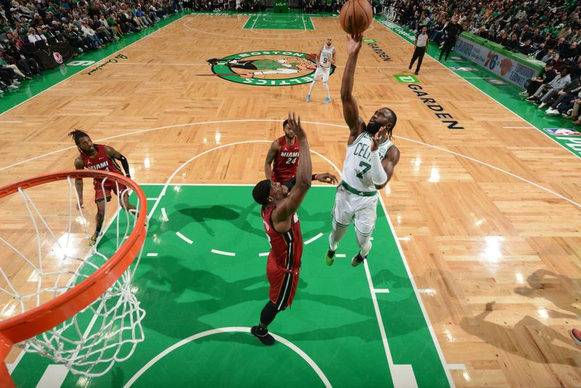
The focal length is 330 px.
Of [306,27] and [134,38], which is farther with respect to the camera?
[306,27]

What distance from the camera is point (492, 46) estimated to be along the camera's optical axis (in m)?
13.1

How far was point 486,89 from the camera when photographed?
11.5m

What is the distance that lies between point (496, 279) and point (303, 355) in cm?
288

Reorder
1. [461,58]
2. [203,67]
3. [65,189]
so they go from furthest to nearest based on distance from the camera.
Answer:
1. [461,58]
2. [203,67]
3. [65,189]

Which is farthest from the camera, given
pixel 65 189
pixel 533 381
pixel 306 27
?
pixel 306 27

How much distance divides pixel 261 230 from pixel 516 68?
38.6 ft

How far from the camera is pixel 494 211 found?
227 inches

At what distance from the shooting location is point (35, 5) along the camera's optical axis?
52.7 feet

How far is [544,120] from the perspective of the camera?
926 centimetres

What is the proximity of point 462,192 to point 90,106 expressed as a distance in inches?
381

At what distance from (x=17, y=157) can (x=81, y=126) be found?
66.1 inches

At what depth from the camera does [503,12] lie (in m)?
17.2

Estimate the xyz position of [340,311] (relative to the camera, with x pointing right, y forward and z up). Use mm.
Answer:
(608, 4016, -1414)

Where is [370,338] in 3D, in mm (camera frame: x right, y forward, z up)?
(897, 3725, -1620)

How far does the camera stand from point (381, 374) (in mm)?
3400

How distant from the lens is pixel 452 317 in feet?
13.1

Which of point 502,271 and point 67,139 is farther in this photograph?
point 67,139

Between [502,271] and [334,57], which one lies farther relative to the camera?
[334,57]

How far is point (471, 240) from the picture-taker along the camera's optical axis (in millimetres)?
5172

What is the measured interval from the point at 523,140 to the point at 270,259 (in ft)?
25.8

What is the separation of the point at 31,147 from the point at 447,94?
1162cm

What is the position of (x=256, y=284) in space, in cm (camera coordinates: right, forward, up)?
(-45, 434, -118)
